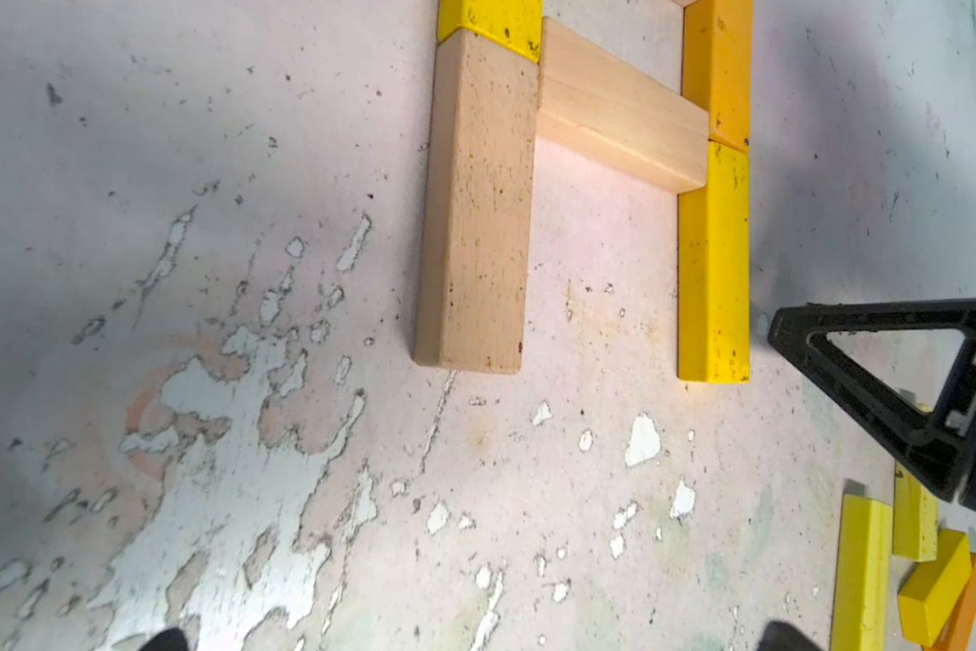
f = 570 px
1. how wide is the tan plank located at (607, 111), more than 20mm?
yep
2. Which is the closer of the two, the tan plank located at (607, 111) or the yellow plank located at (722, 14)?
the tan plank
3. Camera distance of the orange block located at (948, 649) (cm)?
37.1cm
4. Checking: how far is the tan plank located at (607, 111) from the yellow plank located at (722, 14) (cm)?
8.8cm
